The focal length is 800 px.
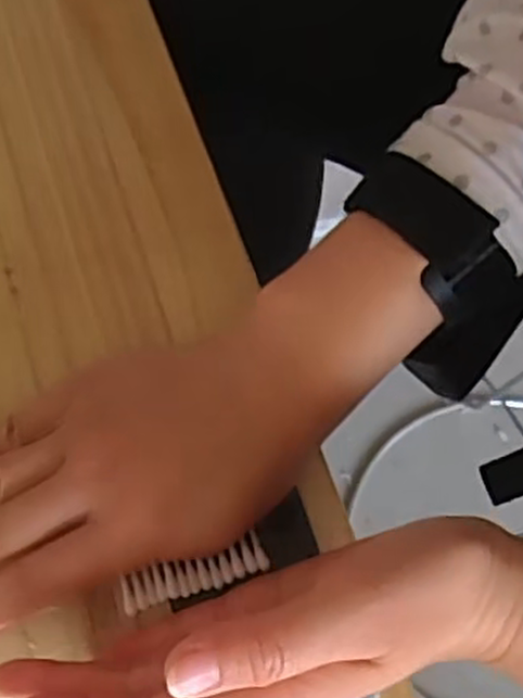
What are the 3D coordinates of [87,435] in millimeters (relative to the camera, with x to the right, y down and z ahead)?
(-61, 31, 272)

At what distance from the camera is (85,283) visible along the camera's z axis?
0.336 meters

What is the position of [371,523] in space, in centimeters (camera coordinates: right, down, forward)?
(11.5, 18.8, 85.3)

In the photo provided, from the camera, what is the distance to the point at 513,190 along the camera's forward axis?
27.8 cm

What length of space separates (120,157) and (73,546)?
0.600 feet

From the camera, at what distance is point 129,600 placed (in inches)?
11.33

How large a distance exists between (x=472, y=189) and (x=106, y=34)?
0.656ft

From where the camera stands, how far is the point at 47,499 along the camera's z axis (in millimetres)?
262

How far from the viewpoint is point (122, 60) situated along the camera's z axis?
38.0cm

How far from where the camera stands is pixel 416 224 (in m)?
0.284

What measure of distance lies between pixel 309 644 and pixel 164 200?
21.3cm

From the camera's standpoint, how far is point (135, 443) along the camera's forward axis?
0.873ft

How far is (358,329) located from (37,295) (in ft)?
0.445

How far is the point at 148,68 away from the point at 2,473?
0.209 m

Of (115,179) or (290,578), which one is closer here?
(290,578)

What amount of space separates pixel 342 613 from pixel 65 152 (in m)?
0.242

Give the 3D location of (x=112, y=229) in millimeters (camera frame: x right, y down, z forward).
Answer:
(-66, -51, 349)

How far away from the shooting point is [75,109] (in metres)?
0.369

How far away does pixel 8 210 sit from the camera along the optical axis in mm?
344
